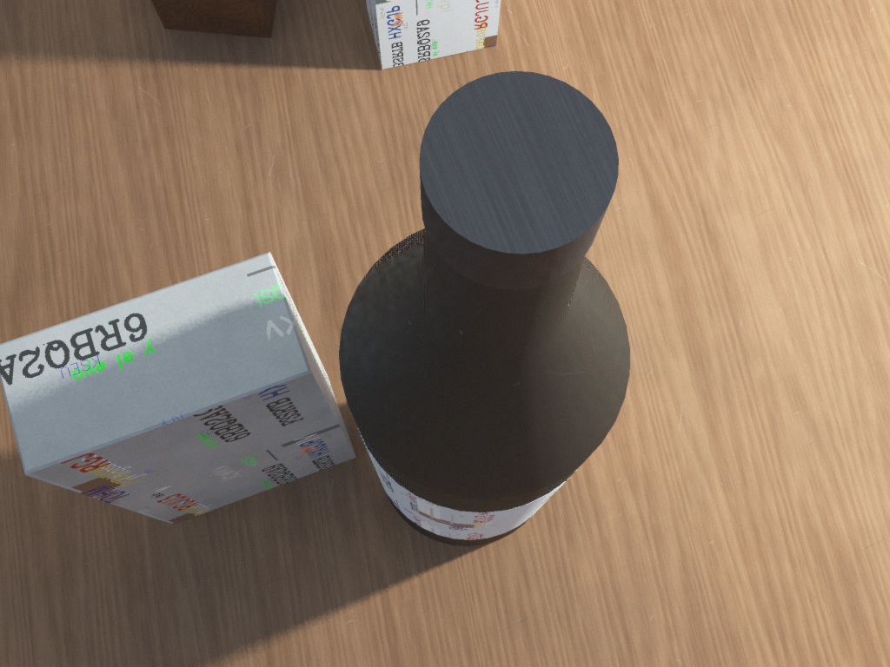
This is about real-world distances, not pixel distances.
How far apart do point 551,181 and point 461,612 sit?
0.307 meters

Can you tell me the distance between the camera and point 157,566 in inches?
16.83

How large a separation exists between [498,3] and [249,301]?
9.29 inches

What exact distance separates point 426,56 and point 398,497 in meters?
0.245

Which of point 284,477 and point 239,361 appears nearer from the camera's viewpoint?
point 239,361

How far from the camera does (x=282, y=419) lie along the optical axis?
0.325m

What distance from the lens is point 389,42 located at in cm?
47.0

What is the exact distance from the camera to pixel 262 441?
0.344m

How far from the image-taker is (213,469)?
0.358m

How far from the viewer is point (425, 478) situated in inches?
9.84

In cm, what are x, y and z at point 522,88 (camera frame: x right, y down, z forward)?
(1.2, -3.8, 15.4)

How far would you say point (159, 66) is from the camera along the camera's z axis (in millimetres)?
492

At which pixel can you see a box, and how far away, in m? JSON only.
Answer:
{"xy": [176, 396], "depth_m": 0.282}

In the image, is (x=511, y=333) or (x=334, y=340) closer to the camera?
(x=511, y=333)

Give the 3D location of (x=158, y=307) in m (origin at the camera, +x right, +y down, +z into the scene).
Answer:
(-0.083, -0.008, 0.289)

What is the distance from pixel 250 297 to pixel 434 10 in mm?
218

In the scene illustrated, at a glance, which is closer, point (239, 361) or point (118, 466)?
point (239, 361)

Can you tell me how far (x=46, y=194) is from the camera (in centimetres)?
47.3
